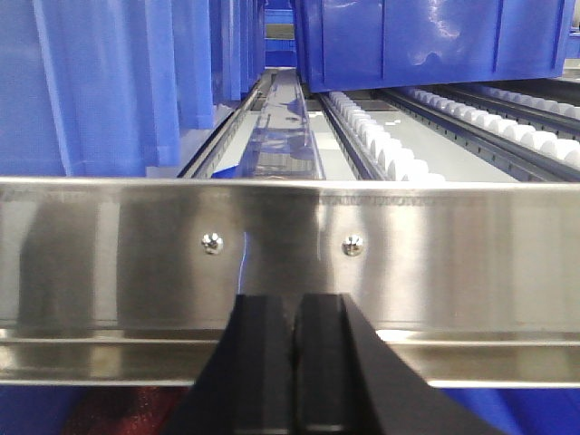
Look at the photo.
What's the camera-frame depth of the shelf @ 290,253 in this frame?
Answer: 18.9 cm.
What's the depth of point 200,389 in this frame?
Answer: 7.7 cm.
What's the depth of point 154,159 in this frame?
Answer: 21.2 cm.
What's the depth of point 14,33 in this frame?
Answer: 17.1 cm.
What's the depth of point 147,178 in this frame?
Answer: 16.7 cm.
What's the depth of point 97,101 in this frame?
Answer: 18.5 cm.
